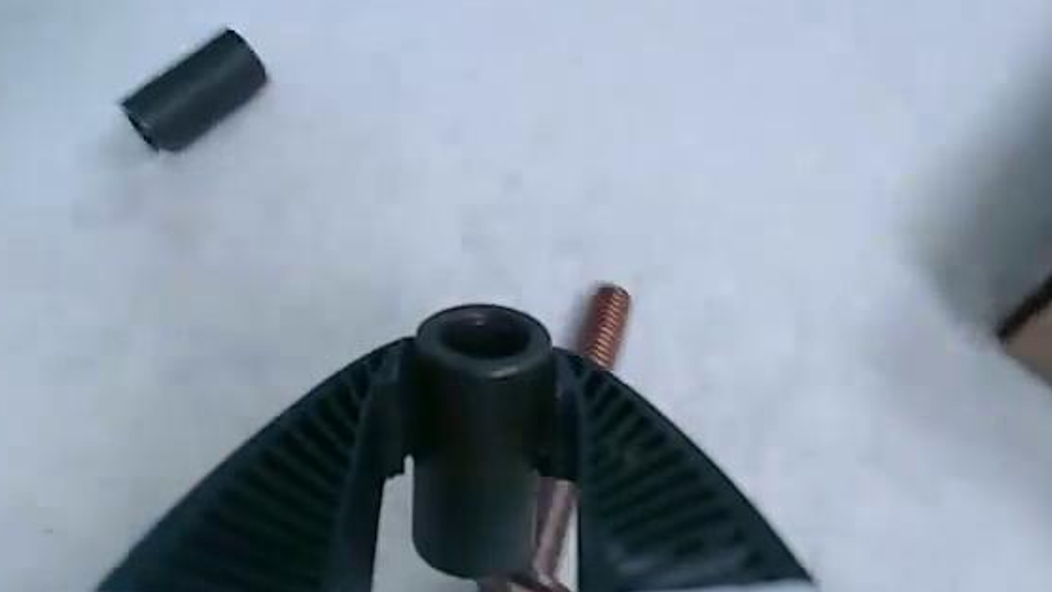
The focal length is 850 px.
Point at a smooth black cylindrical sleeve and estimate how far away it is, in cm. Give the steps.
Position in the image: (212, 82)
Edges: (140, 133), (253, 54)
Size in the image = sqrt((253 - 140)**2 + (133 - 54)**2) = 138 px
True size ~ 3.5 cm
Distance from the camera = focal length * true size / size in the image = 850 * 3.5 / 138 = 21.6 cm
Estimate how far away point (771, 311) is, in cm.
19.2
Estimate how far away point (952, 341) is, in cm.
18.9
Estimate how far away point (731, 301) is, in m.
0.193
